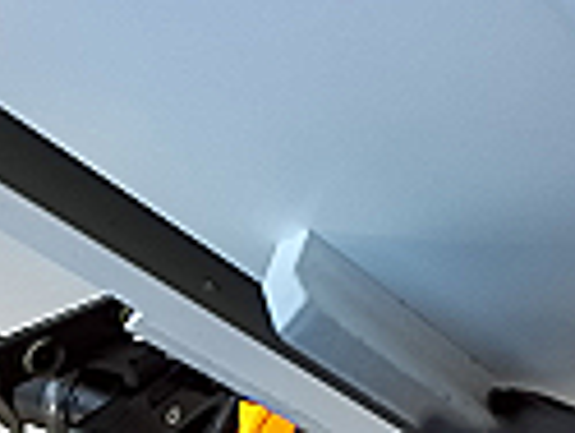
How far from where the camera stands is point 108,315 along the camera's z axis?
262 mm

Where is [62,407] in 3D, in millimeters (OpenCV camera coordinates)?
(-132, 112, 239)

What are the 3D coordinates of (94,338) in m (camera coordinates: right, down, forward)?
(-0.120, 0.076, 0.254)

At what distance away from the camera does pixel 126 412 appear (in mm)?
221

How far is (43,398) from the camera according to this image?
242mm

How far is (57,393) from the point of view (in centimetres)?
24.0

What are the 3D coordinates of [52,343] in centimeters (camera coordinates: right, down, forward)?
(-13.6, 7.4, 23.8)

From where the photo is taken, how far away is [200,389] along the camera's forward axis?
24.8 cm

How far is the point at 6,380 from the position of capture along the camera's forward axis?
0.736 feet

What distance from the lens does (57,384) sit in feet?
0.792

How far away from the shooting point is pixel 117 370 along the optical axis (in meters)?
0.235

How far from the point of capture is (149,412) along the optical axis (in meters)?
0.226
